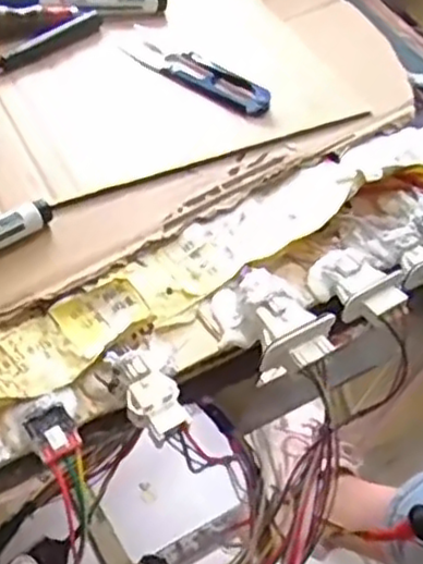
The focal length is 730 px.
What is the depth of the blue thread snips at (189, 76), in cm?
50.0
